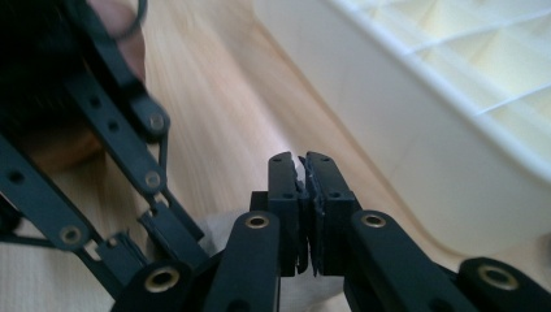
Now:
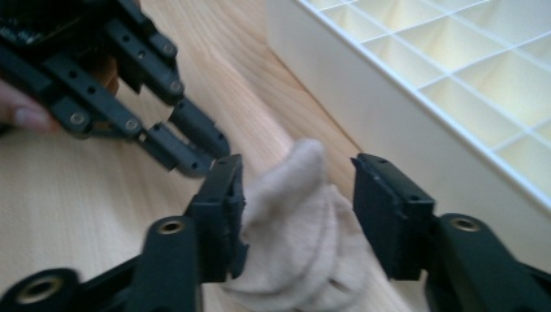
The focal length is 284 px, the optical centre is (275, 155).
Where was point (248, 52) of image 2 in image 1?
[233, 21]
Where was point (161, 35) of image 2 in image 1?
moved
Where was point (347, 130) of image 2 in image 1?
[324, 99]
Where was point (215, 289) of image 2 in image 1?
hidden
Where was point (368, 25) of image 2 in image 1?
out of view
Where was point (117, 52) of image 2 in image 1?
moved
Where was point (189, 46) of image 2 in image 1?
[171, 11]
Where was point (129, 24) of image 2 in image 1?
moved
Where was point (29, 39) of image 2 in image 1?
out of view
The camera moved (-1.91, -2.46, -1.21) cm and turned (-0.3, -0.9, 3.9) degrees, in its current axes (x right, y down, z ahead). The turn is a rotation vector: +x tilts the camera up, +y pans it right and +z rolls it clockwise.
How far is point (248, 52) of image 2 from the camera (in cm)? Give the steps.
Match in image 1: (233, 21)
Lens distortion: small
With the camera's turn undone = (233, 21) rotated by (0.3, 0.9, -3.9) degrees = (228, 23)
Parallax in y = 23 - 52 = -29 px
Pixels from centre = 23 - 155 = -132 px
Depth = (focal length * move down - pixels from centre * move ahead) / parallax = (284 * (-2.46) - (-132) * (-1.21)) / (-29) = (-698.64 - 159.72) / (-29) = -858.36 / (-29) = 29.6 cm
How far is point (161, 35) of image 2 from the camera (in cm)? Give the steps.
Match in image 1: it moved, so can't triangulate
Depth: about 15.5 cm
